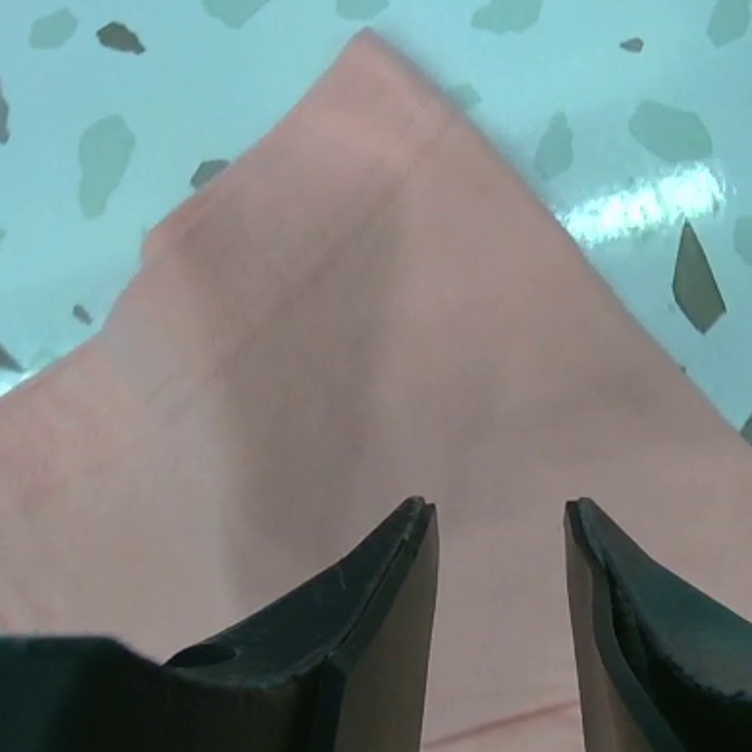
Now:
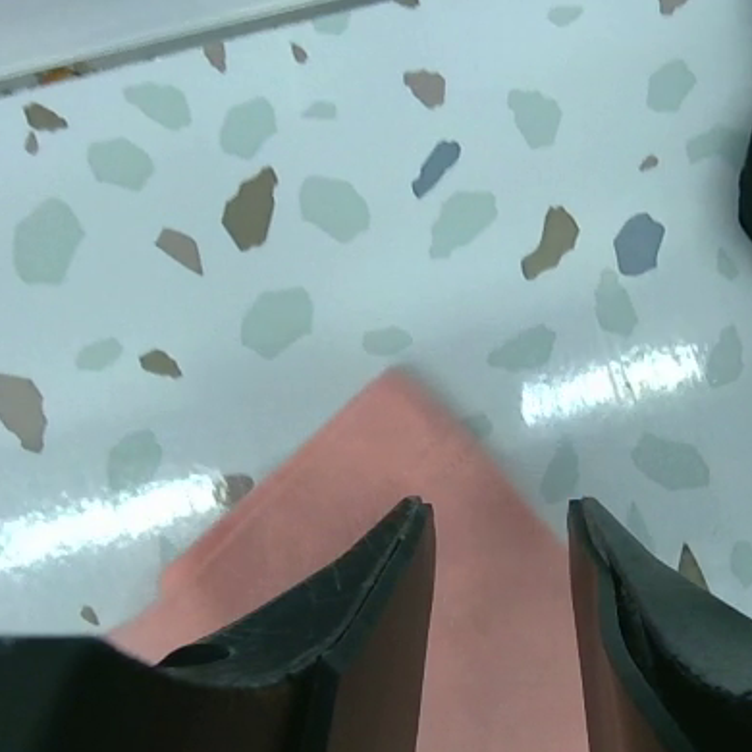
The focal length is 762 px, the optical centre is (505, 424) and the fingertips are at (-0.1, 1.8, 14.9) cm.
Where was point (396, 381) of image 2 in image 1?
[373, 47]
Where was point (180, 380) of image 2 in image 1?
[143, 56]
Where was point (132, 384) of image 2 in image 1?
[92, 63]
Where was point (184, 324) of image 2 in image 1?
out of view
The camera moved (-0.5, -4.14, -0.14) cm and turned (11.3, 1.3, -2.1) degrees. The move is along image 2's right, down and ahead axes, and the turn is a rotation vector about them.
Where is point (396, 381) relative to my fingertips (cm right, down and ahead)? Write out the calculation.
In image 1: (373, 47)
Lens distortion: small
Corrected for the turn = (373, 47) rotated by (-11.3, -1.3, 2.1) degrees = (376, 214)
Shift in y = 214 − 381 = -167 px
Pixels from centre = 214 − 424 = -210 px
Depth = (focal length × move down − pixels from centre × move ahead) ÷ shift = (762 × (-4.14) − (-210) × (-0.14)) ÷ (-167) = (-3154.68 − 29.4) ÷ (-167) = -3184.08 ÷ (-167) = 19.1 cm
Right of the camera = (x − centre x) × depth ÷ focal length = (396 − 505) × 19.1 ÷ 762 = -2.7 cm
Down from the camera = (y − centre y) × depth ÷ focal length = (381 − 424) × 19.1 ÷ 762 = -1.1 cm
From the fingertips = (right, down, depth) − fingertips = (-2.7, -1.1, 19.1) − (-0.1, 1.8, 14.9) = (-2.6, -2.9, 4.2) cm
Between the fingers? no
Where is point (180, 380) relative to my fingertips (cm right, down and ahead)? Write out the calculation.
In image 1: (143, 56)
Lens distortion: small
Corrected for the turn = (143, 56) rotated by (-11.3, -1.3, 2.1) degrees = (159, 212)
Shift in y = 212 − 380 = -168 px
Pixels from centre = 212 − 424 = -212 px
Depth = (focal length × move down − pixels from centre × move ahead) ÷ shift = (762 × (-4.14) − (-212) × (-0.14)) ÷ (-168) = (-3154.68 − 29.68) ÷ (-168) = -3184.36 ÷ (-168) = 19.0 cm
Right of the camera = (x − centre x) × depth ÷ focal length = (180 − 505) × 19.0 ÷ 762 = -8.1 cm
Down from the camera = (y − centre y) × depth ÷ focal length = (380 − 424) × 19.0 ÷ 762 = -1.1 cm
From the fingertips = (right, down, depth) − fingertips = (-8.1, -1.1, 19.0) − (-0.1, 1.8, 14.9) = (-8.0, -2.9, 4.1) cm
Between the fingers? no
